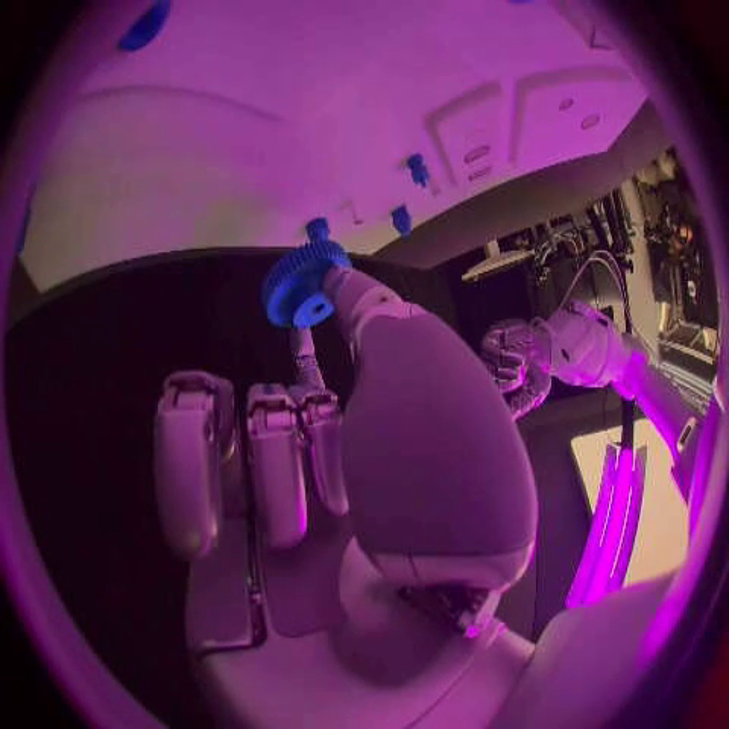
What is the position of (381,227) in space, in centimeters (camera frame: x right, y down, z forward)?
(3.0, -14.1, 24.1)

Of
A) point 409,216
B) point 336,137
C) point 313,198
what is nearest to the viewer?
point 336,137

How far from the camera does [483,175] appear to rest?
6.15 inches

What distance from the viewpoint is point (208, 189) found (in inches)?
3.40

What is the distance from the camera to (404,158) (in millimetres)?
128

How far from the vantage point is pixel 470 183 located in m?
0.169

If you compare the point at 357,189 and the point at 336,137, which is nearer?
the point at 336,137

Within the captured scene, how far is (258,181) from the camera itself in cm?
10.3

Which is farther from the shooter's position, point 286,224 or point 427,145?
point 286,224

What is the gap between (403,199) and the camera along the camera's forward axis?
7.49 inches

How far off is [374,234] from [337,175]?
0.454 ft

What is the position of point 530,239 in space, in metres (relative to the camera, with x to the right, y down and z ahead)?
(1.179, -0.687, 1.009)

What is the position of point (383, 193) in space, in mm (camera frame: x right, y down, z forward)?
(24, -131, 171)

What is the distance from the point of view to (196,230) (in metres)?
0.110

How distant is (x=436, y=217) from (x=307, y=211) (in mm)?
201

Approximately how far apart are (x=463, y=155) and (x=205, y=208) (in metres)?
0.198

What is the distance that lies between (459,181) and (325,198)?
13.8cm

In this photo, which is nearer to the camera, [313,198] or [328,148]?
[328,148]

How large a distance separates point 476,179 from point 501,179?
0.175 ft

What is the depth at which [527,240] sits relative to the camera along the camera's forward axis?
40.45 inches

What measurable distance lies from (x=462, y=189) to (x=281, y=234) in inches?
8.04

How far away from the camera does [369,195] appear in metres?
0.166

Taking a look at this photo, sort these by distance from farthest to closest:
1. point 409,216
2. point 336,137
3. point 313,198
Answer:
point 409,216 > point 313,198 > point 336,137
